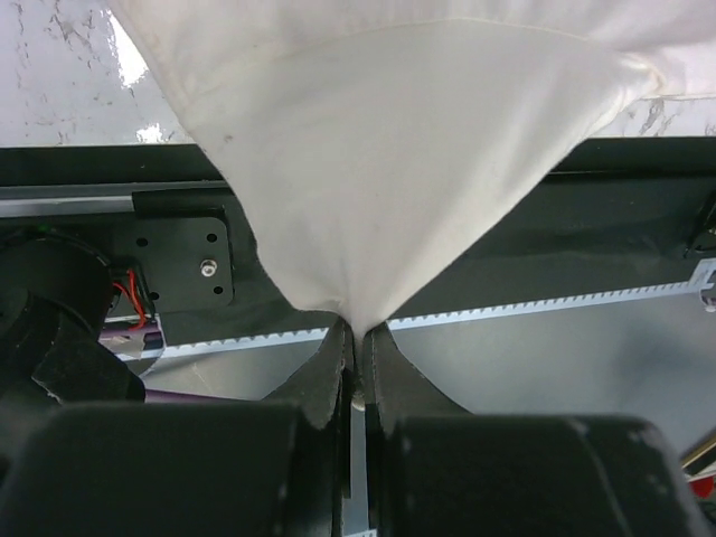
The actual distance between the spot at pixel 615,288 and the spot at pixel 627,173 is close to 119 millimeters.
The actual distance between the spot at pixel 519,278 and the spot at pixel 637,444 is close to 359 millimeters.
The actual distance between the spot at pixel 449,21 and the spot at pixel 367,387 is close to 199 millimeters.
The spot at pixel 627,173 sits 351 millimeters from the camera.
